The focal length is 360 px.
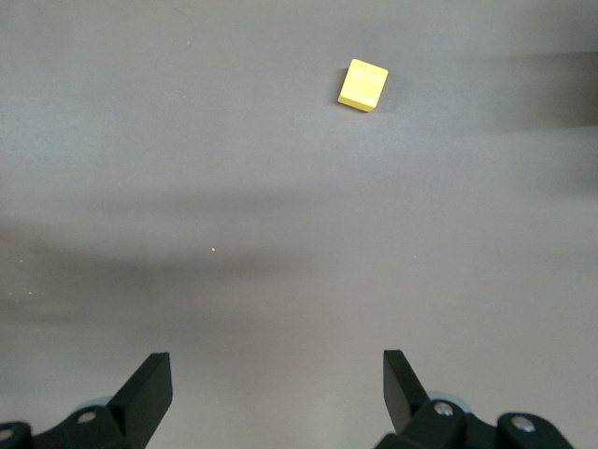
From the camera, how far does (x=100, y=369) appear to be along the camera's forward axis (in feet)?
1.969

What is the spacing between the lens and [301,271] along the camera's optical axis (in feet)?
1.827

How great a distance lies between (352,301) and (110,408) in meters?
0.474

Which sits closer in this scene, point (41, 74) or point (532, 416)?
point (532, 416)

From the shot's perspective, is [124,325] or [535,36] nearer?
[535,36]

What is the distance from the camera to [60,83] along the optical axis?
515 mm

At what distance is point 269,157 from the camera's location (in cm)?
52.6

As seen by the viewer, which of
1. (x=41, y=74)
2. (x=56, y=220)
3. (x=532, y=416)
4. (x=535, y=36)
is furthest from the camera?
(x=56, y=220)

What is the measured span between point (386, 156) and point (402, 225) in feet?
0.344

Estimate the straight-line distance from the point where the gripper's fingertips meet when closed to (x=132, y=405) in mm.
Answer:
65

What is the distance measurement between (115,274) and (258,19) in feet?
1.432

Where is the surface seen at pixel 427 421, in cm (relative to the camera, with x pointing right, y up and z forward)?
(3.5, -5.4, 10.0)

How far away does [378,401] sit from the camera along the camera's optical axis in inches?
23.38

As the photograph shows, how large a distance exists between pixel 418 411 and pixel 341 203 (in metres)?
0.435

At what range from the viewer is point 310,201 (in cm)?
53.6

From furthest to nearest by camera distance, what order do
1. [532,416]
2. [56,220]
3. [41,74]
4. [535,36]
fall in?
[56,220], [41,74], [535,36], [532,416]

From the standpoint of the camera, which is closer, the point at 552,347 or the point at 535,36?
the point at 535,36

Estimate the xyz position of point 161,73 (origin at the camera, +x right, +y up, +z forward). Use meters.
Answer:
(-0.199, 0.216, 0.509)

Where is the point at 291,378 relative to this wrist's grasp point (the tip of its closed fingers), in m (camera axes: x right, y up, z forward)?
(-0.006, -0.190, 0.428)

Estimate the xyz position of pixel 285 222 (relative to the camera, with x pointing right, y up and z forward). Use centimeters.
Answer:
(-2.4, 0.6, 54.3)

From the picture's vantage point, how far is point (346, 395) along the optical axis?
594 mm

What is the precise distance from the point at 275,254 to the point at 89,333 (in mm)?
337

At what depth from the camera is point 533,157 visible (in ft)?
1.680

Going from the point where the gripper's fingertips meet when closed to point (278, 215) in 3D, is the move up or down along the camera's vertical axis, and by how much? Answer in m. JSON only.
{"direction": "up", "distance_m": 0.075}

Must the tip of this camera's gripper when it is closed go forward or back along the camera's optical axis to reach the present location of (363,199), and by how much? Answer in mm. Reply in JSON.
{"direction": "forward", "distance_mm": 369}

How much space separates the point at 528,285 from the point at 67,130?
729mm

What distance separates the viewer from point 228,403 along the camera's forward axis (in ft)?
1.984
